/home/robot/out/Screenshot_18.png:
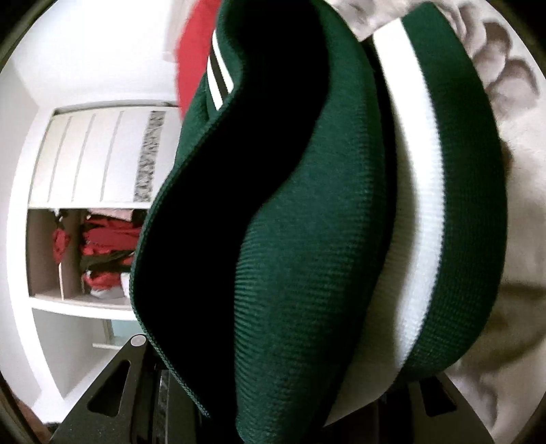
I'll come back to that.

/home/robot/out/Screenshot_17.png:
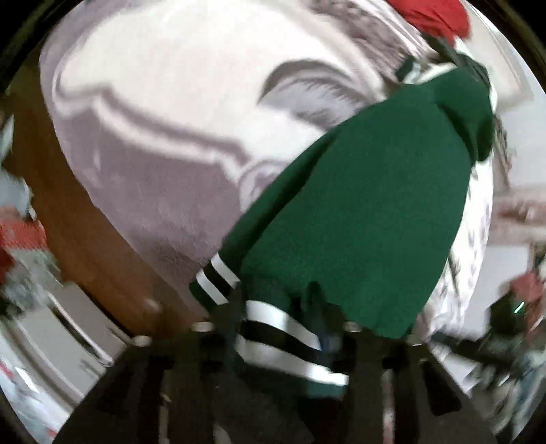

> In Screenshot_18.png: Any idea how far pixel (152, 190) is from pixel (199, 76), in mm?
1041 mm
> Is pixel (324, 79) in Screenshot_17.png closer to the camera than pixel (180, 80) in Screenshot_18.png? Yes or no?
yes
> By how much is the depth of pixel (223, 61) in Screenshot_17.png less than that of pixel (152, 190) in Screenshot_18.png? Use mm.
1297 mm
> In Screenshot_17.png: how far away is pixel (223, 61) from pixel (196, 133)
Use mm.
88 mm
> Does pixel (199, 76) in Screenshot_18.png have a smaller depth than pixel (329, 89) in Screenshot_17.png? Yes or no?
no
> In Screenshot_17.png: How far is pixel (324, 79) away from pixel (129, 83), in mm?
222 mm
